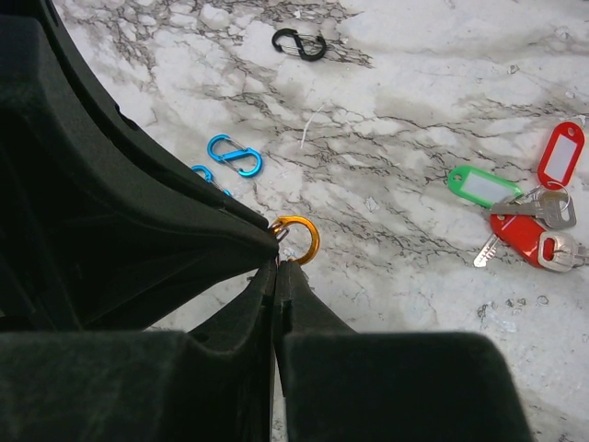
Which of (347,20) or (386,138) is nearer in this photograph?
(386,138)

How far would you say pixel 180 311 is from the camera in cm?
26.9

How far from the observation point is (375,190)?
261 mm

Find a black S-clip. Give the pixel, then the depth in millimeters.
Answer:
(299, 44), 307 millimeters

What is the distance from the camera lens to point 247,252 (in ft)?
0.474

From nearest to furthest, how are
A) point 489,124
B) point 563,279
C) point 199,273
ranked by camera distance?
point 199,273, point 563,279, point 489,124

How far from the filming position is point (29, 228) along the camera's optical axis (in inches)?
2.74

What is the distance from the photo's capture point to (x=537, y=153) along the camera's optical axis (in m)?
0.243

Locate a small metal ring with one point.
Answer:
(282, 235)

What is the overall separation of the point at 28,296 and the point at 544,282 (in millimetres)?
256

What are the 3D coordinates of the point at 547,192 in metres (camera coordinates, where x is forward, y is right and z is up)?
(0.231, 0.162, 0.019)

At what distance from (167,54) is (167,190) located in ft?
0.981

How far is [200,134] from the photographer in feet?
1.017

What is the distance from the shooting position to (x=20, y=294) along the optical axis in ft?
0.229

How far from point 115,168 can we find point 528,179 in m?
0.253

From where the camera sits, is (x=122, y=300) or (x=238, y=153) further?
(x=238, y=153)

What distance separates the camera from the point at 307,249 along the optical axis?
0.855 feet

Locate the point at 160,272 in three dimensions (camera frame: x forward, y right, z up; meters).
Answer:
(0.118, -0.044, -0.016)

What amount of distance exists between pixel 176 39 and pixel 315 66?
14.8cm
